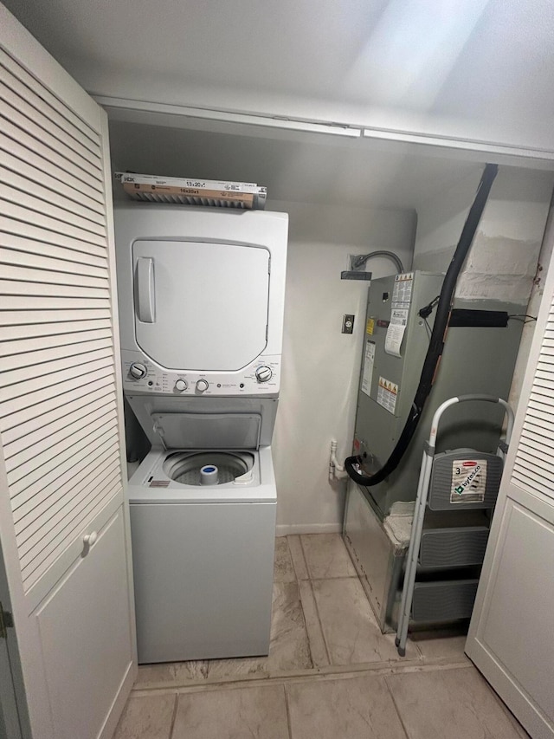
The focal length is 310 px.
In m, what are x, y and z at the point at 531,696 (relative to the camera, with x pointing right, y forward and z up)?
(1.00, 1.21, -1.28)

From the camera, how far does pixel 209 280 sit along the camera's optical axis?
1.31 m

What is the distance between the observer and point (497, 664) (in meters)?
1.35

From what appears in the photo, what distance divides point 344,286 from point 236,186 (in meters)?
1.03

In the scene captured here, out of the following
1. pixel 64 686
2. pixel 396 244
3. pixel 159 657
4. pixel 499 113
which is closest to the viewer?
pixel 64 686

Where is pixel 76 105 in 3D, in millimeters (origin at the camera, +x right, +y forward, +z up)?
(-536, 830, 706)

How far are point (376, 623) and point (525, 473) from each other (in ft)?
3.77

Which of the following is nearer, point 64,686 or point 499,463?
point 64,686

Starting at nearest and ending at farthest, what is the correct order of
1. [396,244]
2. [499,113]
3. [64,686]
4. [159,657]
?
[64,686] → [499,113] → [159,657] → [396,244]

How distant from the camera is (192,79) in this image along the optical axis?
101 centimetres

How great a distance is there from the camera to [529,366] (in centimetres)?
124

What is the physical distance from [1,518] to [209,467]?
3.11ft

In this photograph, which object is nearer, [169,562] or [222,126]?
[222,126]

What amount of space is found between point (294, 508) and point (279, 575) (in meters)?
0.45

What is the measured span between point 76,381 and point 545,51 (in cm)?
158

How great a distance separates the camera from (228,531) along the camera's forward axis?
4.25 ft

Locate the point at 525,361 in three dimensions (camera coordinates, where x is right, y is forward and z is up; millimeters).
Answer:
(1248, 1556, 39)

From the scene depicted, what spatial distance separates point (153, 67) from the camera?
38.4 inches

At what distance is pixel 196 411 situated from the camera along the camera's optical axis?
4.94ft

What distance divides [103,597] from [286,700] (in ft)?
3.11

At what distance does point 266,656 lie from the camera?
150 centimetres

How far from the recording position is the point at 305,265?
1971 millimetres

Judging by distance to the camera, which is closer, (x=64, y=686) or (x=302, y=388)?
(x=64, y=686)
